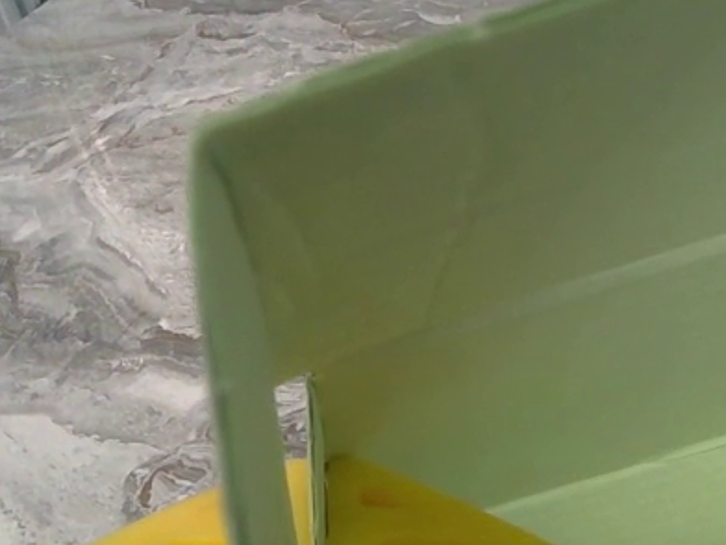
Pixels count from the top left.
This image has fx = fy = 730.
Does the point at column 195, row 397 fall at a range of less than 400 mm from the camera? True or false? True
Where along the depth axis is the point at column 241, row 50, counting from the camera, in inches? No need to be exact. Roughly 17 in
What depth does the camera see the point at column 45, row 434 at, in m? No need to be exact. Roughly 0.23 m
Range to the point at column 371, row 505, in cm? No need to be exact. Roughly 8 cm
